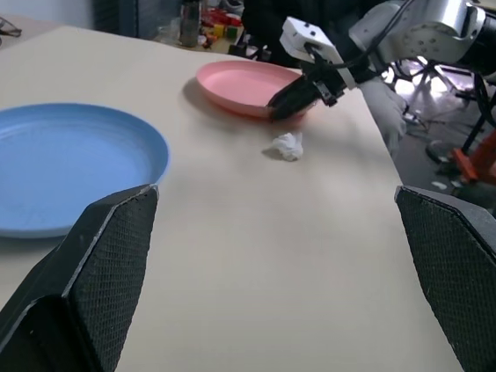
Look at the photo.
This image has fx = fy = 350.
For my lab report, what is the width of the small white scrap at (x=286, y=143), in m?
approximately 0.038m
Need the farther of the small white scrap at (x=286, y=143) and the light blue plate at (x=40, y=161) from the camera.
the small white scrap
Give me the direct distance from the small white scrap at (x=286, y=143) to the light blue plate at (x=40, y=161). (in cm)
approximately 26.0cm
